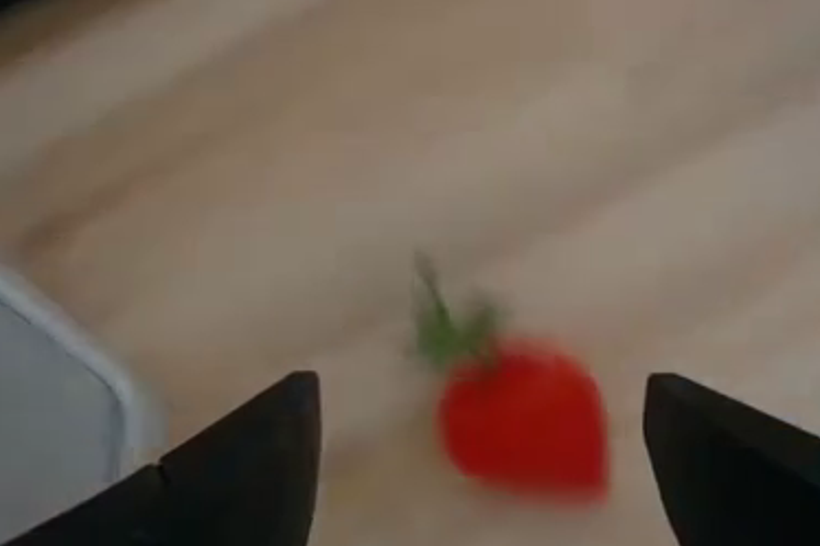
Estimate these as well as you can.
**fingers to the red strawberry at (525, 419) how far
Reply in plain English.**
The gap between the jaw tips and the red strawberry at (525, 419) is about 52 mm.

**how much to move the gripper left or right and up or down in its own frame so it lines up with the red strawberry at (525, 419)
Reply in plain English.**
Aligning the claw with the red strawberry at (525, 419) in the gripper frame takes 13 mm to the right and 26 mm down.

